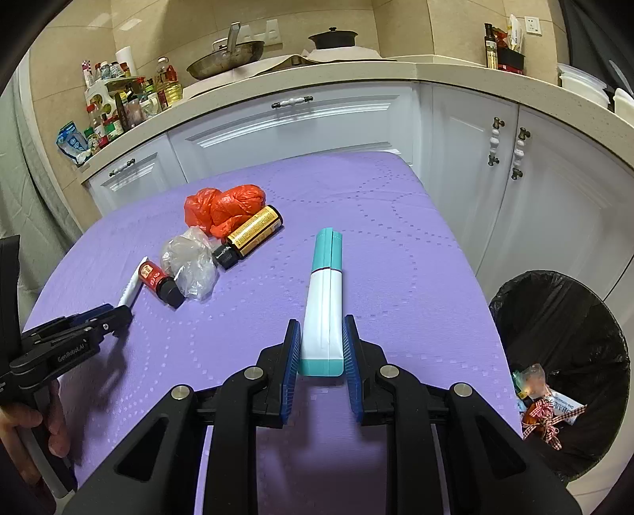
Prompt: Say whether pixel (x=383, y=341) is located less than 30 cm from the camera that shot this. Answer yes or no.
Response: yes

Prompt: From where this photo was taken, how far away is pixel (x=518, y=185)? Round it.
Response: about 38 cm

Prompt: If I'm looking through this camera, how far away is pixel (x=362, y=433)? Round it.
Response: about 10 cm

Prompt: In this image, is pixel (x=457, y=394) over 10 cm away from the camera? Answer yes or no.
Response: no

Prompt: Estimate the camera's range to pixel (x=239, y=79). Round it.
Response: about 54 cm

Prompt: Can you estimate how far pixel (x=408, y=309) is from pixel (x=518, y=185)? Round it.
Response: about 48 cm

